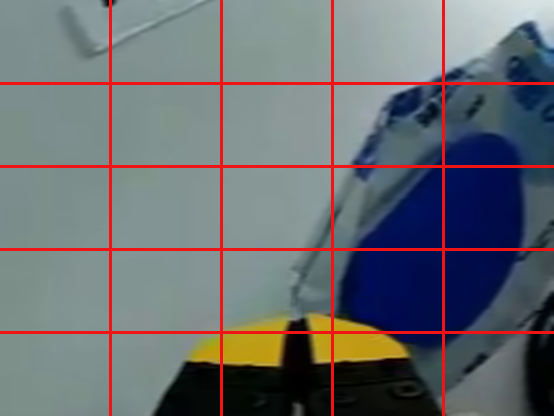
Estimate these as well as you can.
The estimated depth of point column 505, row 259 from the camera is 6.9 inches.
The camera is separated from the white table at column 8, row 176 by 7.7 inches.
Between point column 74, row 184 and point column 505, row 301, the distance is 8.7 inches.
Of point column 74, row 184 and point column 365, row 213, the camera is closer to point column 365, row 213.
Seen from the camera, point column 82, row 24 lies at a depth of 9.2 inches.
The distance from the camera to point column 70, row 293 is 7.3 inches.
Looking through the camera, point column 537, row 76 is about 6.8 inches away.
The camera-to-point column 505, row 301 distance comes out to 7.0 inches.
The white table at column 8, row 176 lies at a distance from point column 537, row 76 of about 11.1 inches.
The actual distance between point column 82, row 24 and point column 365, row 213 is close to 8.3 inches.
